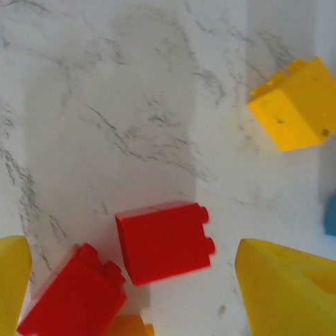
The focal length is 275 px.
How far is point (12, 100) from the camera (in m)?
0.15
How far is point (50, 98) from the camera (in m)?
0.16
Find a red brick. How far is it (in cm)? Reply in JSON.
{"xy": [163, 242], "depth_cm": 12.8}
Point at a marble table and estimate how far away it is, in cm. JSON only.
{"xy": [117, 105], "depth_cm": 16.2}
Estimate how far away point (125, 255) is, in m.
0.14
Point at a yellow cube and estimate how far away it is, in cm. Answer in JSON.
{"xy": [301, 103], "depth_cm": 14.5}
